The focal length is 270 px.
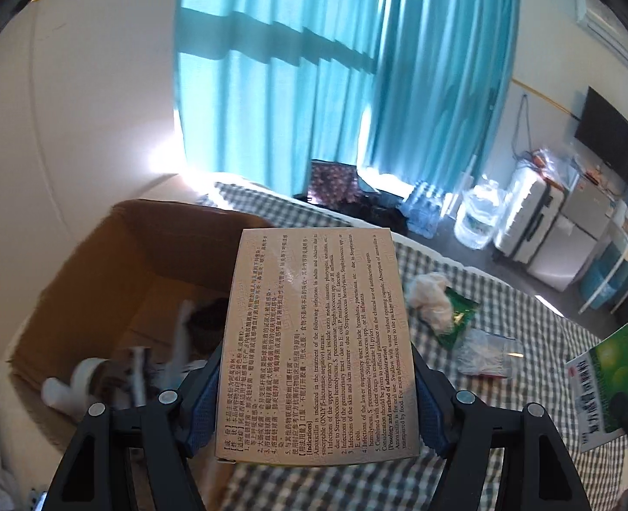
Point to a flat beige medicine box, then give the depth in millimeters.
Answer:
(315, 338), 89 millimeters

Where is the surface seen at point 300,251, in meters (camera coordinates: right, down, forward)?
(-0.006, -0.002, 0.107)

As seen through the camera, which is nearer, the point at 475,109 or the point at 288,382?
the point at 288,382

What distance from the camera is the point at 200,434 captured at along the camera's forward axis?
6.3cm

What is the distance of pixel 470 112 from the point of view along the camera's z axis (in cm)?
141.8

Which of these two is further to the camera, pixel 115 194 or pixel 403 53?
pixel 403 53

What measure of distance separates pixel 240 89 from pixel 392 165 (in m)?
1.476

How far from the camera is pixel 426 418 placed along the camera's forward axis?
0.227 feet

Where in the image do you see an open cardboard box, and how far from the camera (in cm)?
(123,277), 29.3 cm

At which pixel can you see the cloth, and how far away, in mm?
(326, 498), 183 mm

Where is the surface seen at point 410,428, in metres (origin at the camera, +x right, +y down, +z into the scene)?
(0.032, 0.057, 0.071)

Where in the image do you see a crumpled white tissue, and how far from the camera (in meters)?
(430, 297), 0.340 meters

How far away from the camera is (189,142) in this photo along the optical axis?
67.1 cm

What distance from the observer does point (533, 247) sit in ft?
4.130

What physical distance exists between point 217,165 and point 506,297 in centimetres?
91.7

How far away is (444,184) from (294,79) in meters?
1.406

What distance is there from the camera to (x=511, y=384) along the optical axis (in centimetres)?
27.3

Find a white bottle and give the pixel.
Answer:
(73, 388)

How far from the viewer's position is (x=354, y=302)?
3.76 inches

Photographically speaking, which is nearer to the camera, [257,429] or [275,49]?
[257,429]

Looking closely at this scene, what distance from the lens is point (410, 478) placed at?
200 millimetres

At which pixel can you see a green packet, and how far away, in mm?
[460,316], 337 mm

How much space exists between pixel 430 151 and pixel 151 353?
201.3cm
